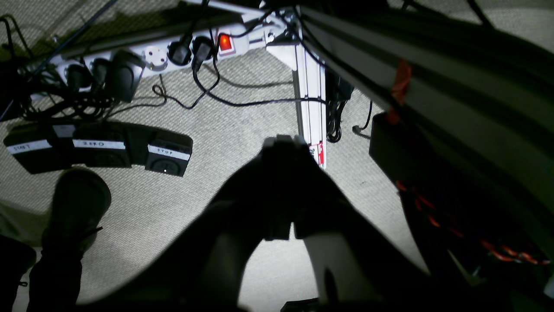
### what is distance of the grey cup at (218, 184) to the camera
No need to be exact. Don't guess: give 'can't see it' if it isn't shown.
can't see it

### Find a shoe. Give the pixel, then the depth in mm. Don't guess: give 'can't see it' if it isn't shown.
(75, 208), 543 millimeters

### What is the distance between the camera and the point at (97, 161)? No need to be exact.
around 524 millimeters

